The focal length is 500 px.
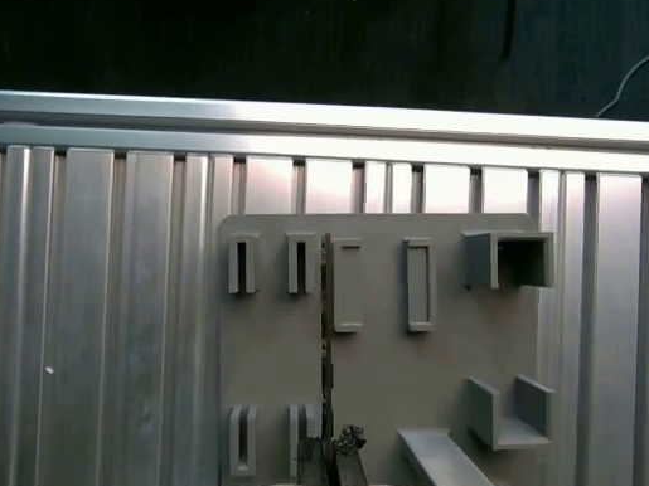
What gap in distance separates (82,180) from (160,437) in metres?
0.176

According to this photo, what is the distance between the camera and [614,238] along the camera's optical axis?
34.8cm

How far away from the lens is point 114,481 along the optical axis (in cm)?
31.5

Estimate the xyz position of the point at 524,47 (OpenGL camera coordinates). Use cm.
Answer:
(47.7, 46.8, -121.9)

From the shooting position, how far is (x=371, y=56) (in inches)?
46.24

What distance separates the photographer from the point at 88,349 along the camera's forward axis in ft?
1.034

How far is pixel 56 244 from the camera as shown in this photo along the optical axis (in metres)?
0.316

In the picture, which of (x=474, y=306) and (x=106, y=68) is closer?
(x=474, y=306)

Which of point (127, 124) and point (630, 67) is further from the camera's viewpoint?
point (630, 67)

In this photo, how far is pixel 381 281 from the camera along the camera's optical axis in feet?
1.074

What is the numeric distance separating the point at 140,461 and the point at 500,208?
0.291 m

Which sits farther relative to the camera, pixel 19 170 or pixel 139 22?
pixel 139 22

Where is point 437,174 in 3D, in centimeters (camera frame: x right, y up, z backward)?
(7.5, 4.6, -33.9)

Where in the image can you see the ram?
(327, 331)

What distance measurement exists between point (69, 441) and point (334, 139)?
0.264 meters

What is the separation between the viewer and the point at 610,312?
1.134 feet

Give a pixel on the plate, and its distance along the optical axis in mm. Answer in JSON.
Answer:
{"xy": [379, 368], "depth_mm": 326}

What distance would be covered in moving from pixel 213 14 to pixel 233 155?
37.98 inches

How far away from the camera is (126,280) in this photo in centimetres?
31.9
